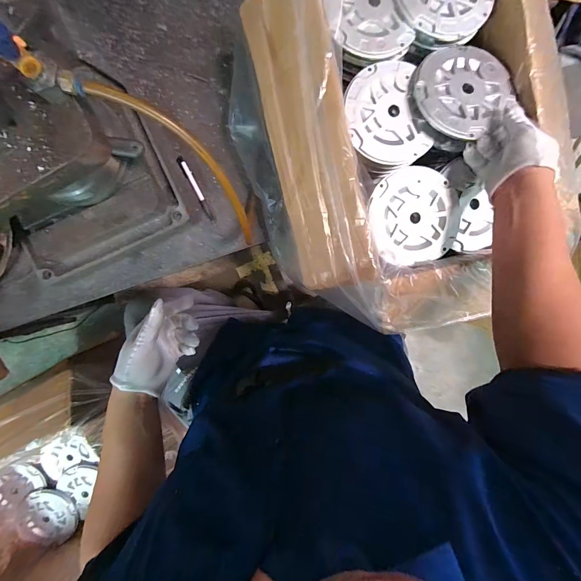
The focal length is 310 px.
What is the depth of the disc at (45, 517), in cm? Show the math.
Edges: (19, 517), (78, 517)
Real size parallel to the image plane ≈ 13.9 cm
Size in the image = 78 - 19 = 59 px
Distance = focal length × real size / size in the image = 310 × 13.9 / 59 = 73.0 cm
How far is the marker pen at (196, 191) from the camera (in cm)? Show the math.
Edges: (179, 156), (213, 220)
Real size parallel to the image plane ≈ 14.2 cm
Size in the image = √((213 - 179)² + (220 - 156)²) = 72 px
Distance = focal length × real size / size in the image = 310 × 14.2 / 72 = 61.1 cm
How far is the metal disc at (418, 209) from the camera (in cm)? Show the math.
Edges: (412, 165), (412, 266)
Real size parallel to the image plane ≈ 14.5 cm
Size in the image = 266 - 165 = 101 px
Distance = focal length × real size / size in the image = 310 × 14.5 / 101 = 44.5 cm
